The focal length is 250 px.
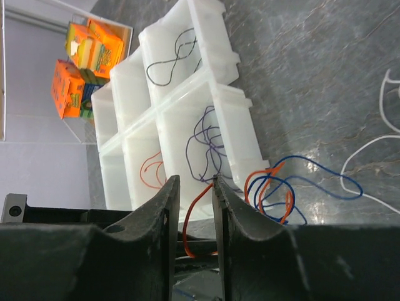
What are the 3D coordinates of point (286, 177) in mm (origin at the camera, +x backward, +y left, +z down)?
(-315, -112, 34)

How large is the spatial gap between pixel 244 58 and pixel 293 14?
81 millimetres

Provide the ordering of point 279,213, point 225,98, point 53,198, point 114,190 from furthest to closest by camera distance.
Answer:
1. point 53,198
2. point 114,190
3. point 279,213
4. point 225,98

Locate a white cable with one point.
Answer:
[364, 146]

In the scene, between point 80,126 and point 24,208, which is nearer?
point 24,208

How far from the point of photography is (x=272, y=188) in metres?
0.33

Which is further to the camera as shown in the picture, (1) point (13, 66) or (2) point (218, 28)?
(1) point (13, 66)

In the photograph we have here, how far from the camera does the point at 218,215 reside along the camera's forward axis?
113 millimetres

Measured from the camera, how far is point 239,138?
302 millimetres

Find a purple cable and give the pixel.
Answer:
(209,139)

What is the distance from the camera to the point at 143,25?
54.7 centimetres

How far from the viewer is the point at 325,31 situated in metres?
0.28

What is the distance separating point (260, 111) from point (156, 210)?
0.28 m

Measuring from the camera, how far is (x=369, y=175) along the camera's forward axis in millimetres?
250

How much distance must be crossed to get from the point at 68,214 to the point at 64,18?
90.3cm

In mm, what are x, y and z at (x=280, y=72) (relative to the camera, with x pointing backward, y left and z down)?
(-317, -107, -101)

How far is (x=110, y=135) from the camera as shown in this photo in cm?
56.6

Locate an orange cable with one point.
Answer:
(140, 175)

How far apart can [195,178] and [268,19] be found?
245mm

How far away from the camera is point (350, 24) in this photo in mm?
258

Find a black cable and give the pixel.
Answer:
(172, 62)
